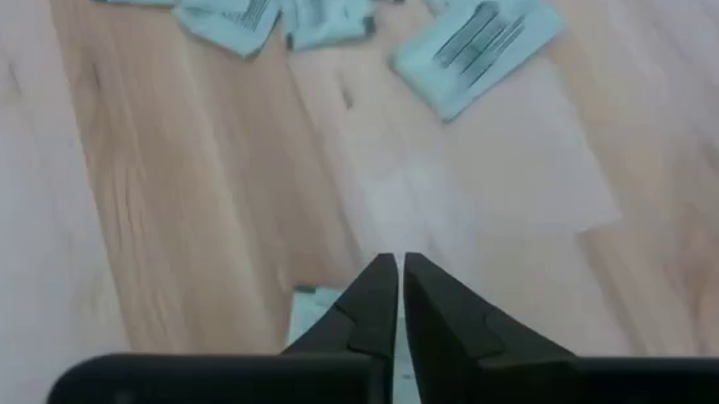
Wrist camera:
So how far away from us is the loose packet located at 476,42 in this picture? approx. 16 centimeters
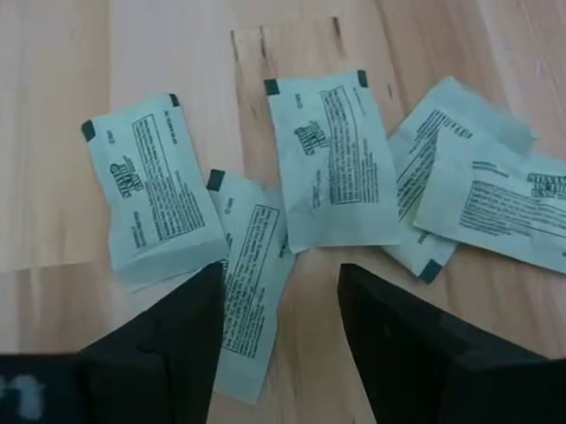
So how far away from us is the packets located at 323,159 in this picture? approx. 12 centimeters
